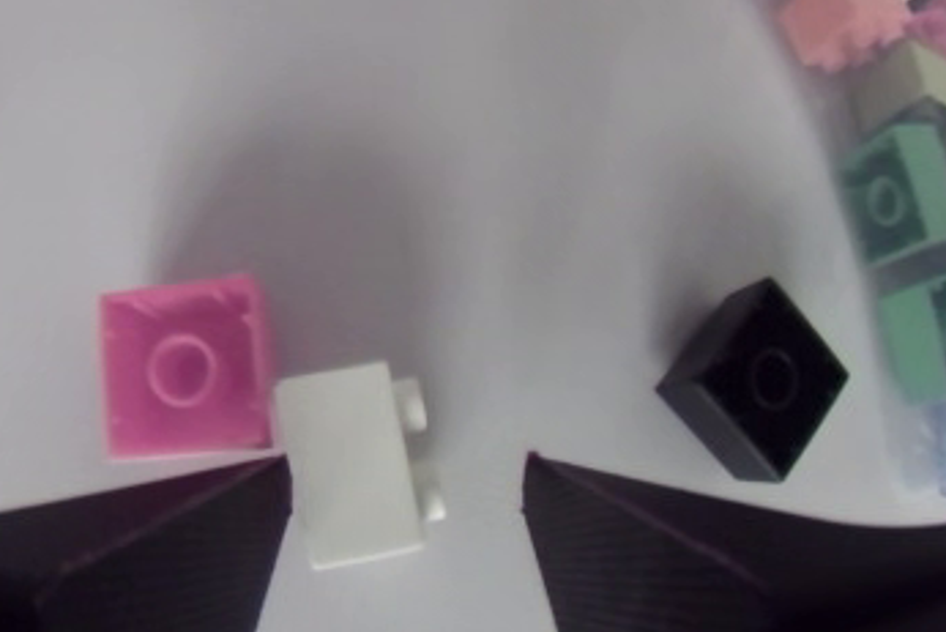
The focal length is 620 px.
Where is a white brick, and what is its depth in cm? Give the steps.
Pixel: (359, 466)
Endpoints: (340, 367), (378, 557)
Span in the image = √((378 - 340)² + (557 - 367)²) = 194 px
True span ≈ 3.2 cm
Distance = focal length × true span / span in the image = 620 × 3.2 / 194 = 10.2 cm
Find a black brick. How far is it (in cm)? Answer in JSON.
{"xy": [753, 381], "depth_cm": 11.5}
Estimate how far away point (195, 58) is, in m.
0.143
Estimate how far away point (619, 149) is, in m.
0.146
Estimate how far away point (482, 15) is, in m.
0.151
